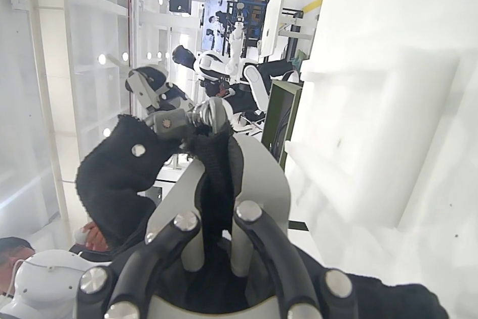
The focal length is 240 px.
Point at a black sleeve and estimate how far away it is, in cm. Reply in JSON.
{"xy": [111, 176], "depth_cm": 11.1}
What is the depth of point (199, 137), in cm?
11.7
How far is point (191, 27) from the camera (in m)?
5.583
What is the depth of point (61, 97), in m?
4.403
